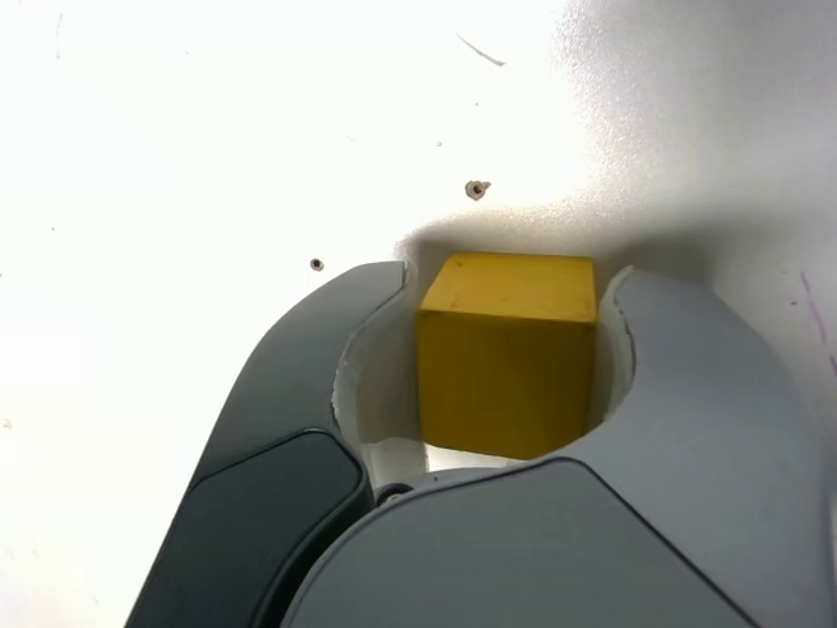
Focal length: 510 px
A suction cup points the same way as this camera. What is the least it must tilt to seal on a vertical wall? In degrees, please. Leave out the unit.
59
